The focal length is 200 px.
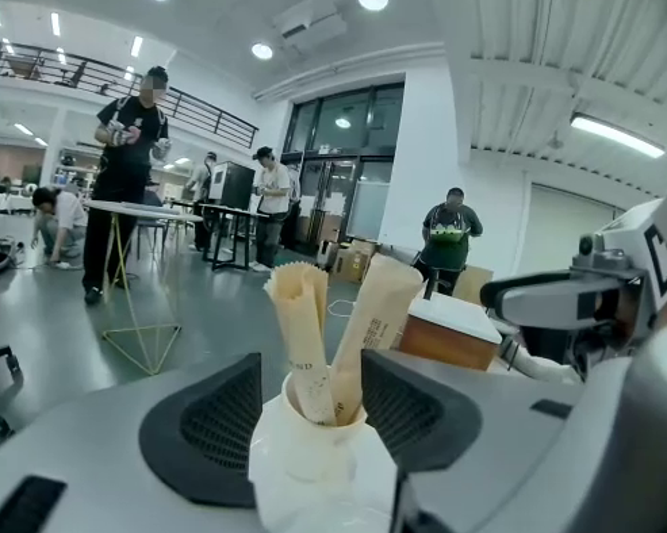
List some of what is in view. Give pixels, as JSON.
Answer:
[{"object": "white faceted cup", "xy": [325, 505]}]

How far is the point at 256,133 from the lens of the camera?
5256mm

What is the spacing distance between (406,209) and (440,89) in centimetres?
242.6

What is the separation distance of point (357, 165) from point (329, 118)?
1.76 m

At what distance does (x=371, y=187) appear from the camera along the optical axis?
409.8 cm

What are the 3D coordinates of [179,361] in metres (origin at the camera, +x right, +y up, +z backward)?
(-0.697, -0.456, -0.751)

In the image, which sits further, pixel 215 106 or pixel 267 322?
pixel 215 106

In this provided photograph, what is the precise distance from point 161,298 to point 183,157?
16.733 ft

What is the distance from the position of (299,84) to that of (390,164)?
11.182 ft

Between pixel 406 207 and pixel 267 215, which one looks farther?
pixel 406 207

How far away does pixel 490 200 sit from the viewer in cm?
277.3

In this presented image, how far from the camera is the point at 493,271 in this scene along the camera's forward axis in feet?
9.30

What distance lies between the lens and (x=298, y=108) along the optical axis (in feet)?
16.19

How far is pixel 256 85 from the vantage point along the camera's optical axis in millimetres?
4656

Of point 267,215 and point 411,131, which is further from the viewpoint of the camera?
point 411,131

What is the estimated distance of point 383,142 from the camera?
3906mm

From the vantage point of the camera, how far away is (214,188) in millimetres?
1919

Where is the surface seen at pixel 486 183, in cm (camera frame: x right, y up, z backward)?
(247.2, 128.0, -277.1)
